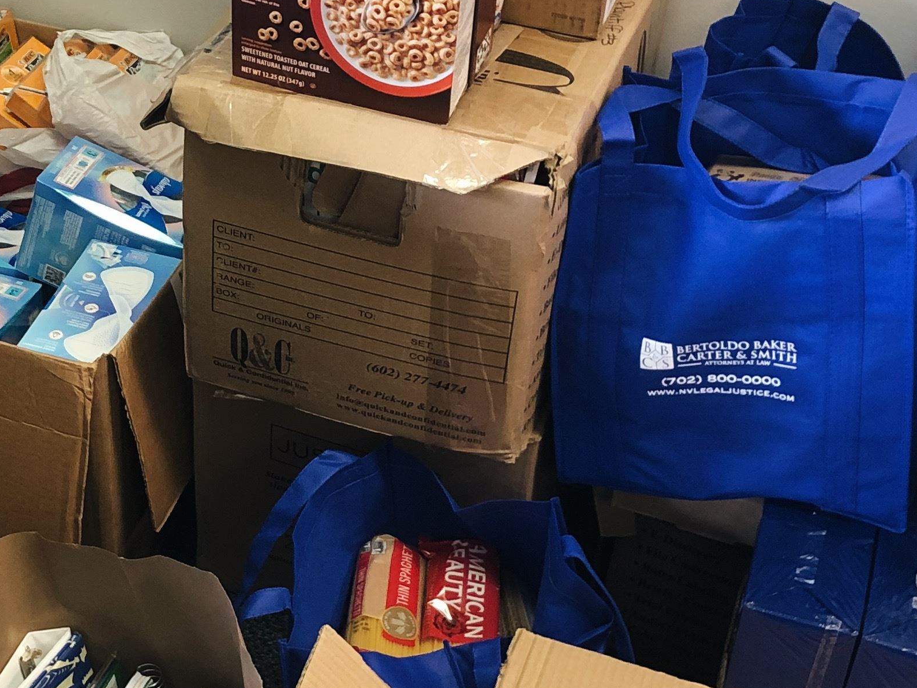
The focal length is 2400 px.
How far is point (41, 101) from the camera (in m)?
2.343
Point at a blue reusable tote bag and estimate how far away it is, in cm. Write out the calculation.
Pixel: (758, 306)
Endpoints: (636, 488), (911, 78)
Apparent span = sqrt((911 - 636)^2 + (488 - 78)^2) = 494 px
True span: about 38.7 cm
Distance from the camera = focal length * true span / apparent span = 2400 * 38.7 / 494 = 188.0 cm
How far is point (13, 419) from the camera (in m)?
2.065
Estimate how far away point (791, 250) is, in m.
1.842
